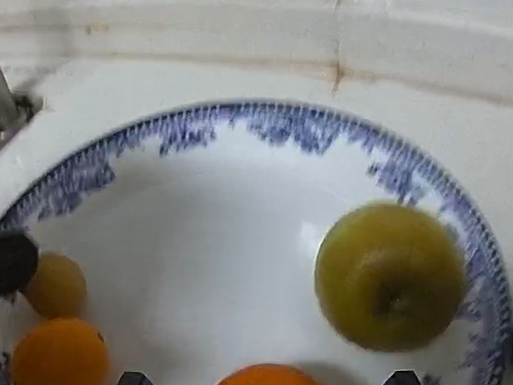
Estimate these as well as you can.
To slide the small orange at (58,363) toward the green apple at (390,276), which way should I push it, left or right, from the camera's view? Right.
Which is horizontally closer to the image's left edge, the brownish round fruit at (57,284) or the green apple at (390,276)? The brownish round fruit.
